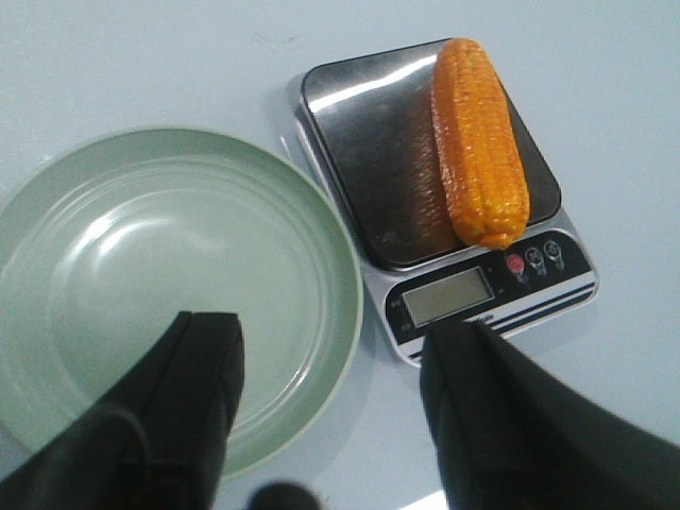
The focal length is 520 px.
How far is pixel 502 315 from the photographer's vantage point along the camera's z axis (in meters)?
0.31

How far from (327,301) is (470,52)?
0.556 feet

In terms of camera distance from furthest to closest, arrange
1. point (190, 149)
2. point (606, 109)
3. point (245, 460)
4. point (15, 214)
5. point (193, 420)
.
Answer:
point (606, 109), point (190, 149), point (15, 214), point (245, 460), point (193, 420)

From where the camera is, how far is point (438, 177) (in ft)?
1.04

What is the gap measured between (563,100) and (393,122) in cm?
17.0

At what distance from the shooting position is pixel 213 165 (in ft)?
1.04

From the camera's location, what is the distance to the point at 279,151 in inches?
13.57

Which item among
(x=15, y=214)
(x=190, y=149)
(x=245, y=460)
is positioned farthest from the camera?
(x=190, y=149)

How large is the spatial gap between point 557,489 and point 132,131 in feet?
0.93

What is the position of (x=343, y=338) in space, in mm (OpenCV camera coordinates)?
(2, 58, 284)

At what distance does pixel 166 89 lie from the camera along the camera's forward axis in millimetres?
346

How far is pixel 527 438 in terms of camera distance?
0.264 ft

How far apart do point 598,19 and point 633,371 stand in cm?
29.9

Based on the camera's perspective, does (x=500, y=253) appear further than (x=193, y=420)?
Yes

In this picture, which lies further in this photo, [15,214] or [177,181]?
[177,181]

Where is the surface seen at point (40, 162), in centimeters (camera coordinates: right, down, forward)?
(-17.8, -4.1, 31.2)

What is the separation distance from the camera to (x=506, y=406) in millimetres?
87

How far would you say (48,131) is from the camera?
1.049ft

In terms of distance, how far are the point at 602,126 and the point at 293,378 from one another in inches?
12.16

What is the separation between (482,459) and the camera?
78 mm

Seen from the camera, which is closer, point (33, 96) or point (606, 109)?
point (33, 96)

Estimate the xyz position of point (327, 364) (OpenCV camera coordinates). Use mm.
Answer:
(-7, 72, 282)

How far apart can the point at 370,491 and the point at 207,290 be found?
0.14 m
